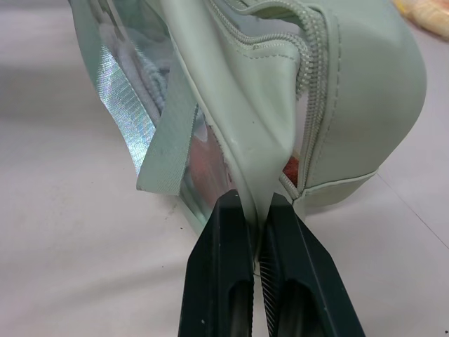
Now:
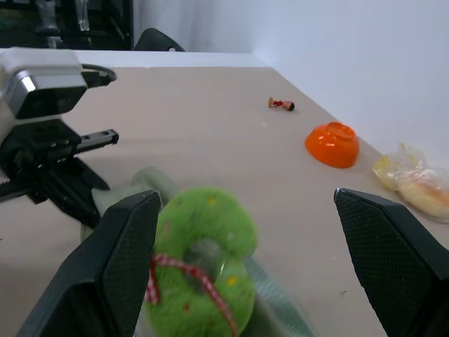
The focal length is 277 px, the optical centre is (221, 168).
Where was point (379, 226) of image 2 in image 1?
on the gripper
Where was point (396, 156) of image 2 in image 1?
out of view
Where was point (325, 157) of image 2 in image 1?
out of view
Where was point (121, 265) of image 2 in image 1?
on the gripper
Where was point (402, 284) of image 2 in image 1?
on the gripper
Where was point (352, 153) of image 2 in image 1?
out of view
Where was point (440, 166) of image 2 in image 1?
out of view
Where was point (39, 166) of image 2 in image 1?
out of view
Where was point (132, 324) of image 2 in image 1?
on the gripper
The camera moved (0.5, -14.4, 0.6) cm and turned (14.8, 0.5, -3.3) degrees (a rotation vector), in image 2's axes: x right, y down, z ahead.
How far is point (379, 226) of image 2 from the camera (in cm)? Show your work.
Same point in image 1: it moves with the camera, so can't triangulate
Estimated depth ~ 7.6 cm
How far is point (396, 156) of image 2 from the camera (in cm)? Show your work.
Same point in image 1: out of view, so can't triangulate
Estimated depth ~ 52.8 cm
